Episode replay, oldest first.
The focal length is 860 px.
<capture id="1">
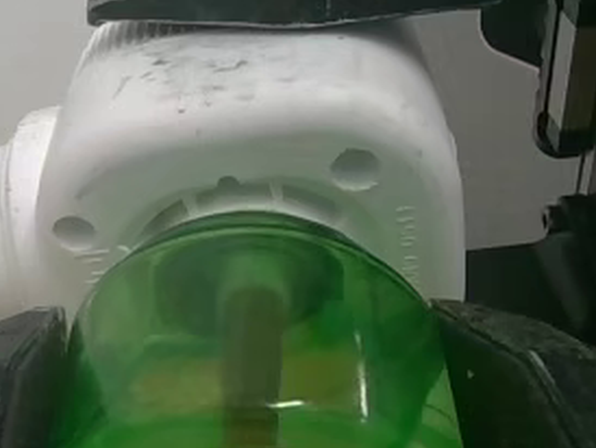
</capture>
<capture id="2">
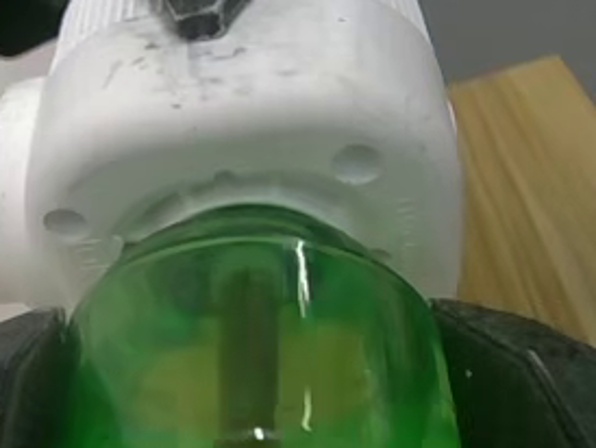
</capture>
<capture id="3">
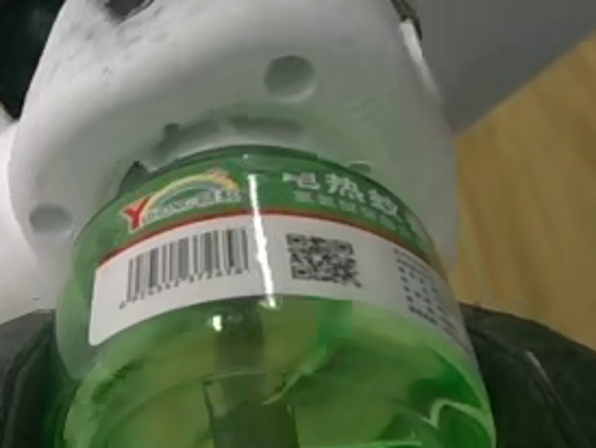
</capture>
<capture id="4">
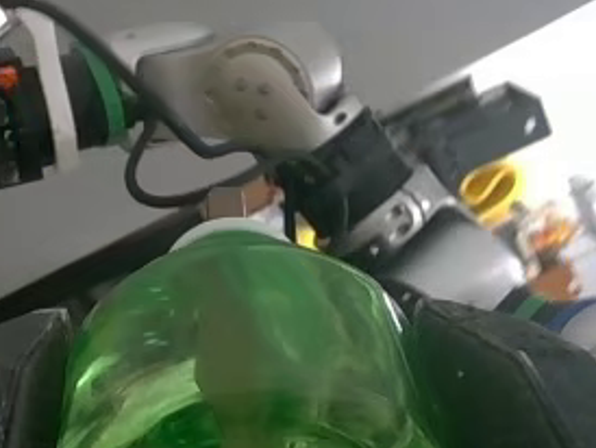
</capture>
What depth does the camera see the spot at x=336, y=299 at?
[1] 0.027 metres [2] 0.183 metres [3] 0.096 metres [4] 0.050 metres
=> 3
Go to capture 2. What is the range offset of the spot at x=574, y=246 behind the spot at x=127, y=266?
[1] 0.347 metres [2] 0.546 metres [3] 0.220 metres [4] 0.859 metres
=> 1
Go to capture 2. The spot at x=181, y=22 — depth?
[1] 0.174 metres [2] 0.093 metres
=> 2
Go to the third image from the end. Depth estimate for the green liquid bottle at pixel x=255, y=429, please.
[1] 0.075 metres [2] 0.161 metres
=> 1
